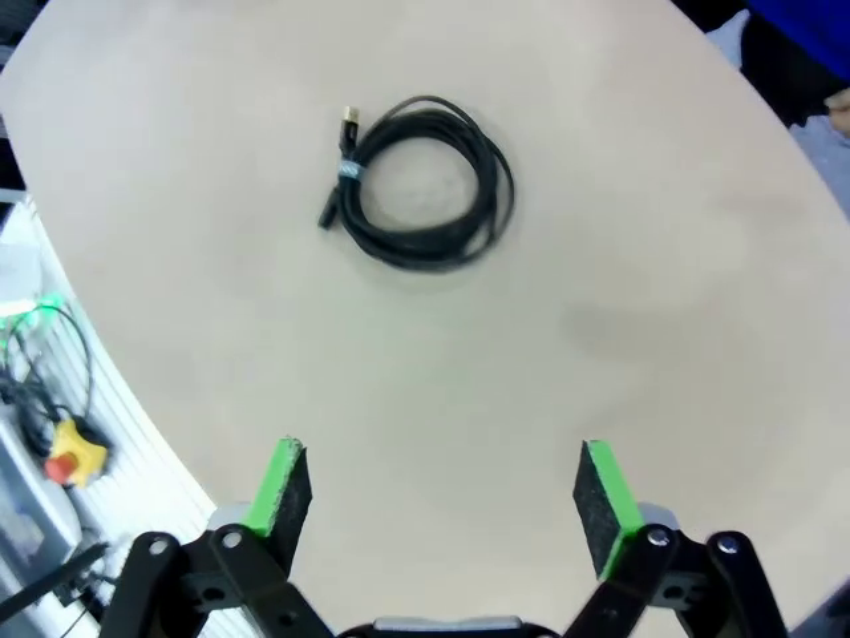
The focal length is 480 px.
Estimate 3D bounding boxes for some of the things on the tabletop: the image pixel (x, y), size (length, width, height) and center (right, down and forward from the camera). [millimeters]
coiled black cable: [460, 242]; [134, 133, 22]; [-2, -102, 338] mm

